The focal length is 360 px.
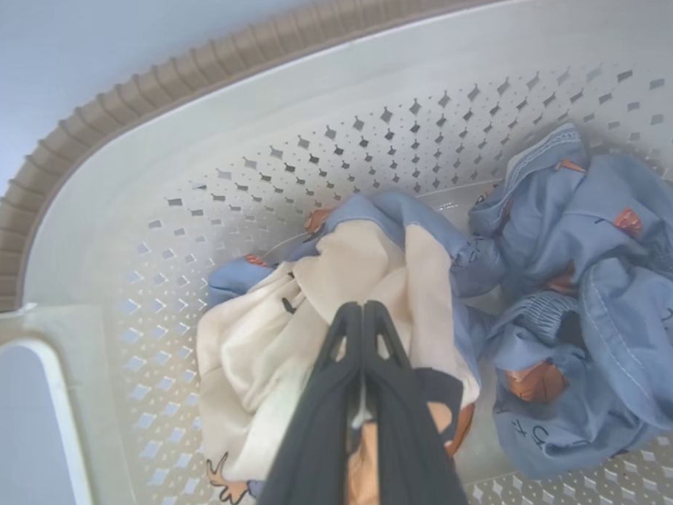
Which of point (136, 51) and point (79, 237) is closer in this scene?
point (136, 51)

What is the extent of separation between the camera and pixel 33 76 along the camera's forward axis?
0.117 m

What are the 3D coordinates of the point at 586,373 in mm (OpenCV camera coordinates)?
(104, 51, 141)

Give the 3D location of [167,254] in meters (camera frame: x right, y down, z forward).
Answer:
(-0.085, 0.001, 0.189)

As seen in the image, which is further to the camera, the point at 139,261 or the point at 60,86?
the point at 139,261

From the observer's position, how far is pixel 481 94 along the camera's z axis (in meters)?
0.150

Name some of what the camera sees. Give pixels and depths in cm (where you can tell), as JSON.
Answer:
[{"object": "basket", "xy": [196, 63], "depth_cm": 12.3}, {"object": "light blue garment", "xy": [607, 284], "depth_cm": 13.4}, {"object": "cream garment", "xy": [270, 344]}]

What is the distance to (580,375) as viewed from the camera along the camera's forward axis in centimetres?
14.3

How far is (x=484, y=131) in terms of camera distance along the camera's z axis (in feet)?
0.577

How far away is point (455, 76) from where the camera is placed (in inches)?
5.46

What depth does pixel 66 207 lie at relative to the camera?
0.142 meters

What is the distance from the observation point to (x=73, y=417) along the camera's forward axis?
141 mm

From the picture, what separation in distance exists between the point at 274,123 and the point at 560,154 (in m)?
0.130

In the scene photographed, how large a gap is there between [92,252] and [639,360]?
0.747 feet

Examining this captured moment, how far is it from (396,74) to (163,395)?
18.0 centimetres

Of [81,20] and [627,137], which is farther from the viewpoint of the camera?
[627,137]

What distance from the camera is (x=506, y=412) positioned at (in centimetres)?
16.5
